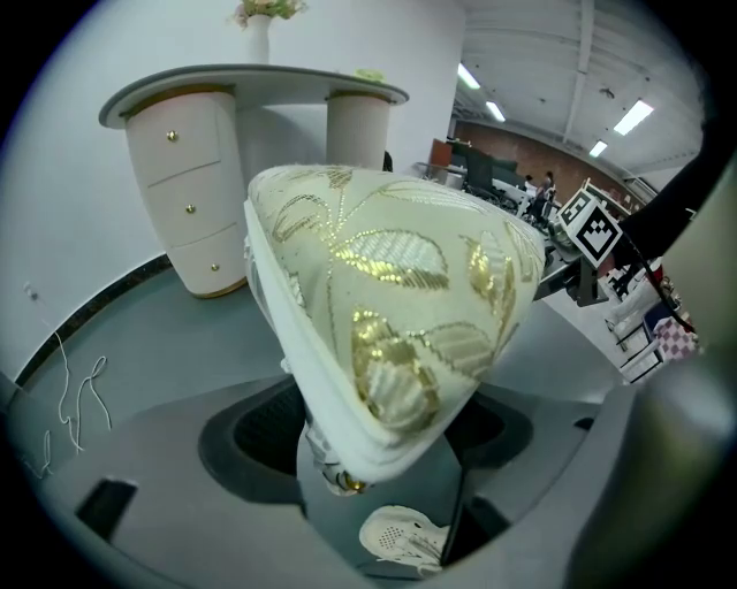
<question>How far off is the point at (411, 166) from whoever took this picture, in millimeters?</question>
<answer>1161</answer>
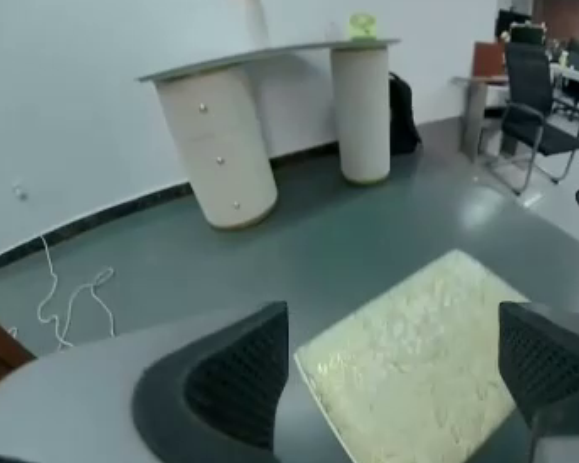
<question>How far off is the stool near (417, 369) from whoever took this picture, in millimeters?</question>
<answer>289</answer>
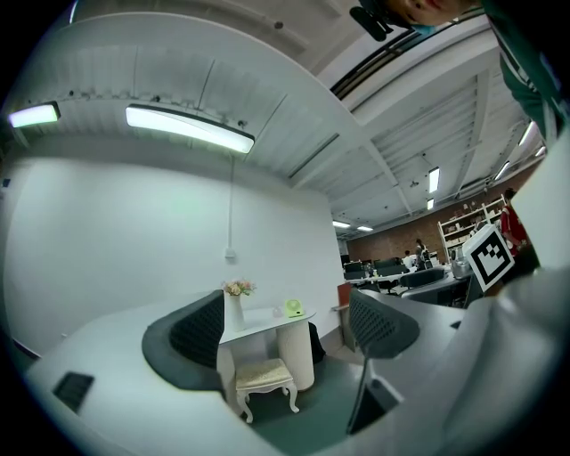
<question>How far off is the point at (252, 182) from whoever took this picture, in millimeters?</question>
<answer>1715</answer>
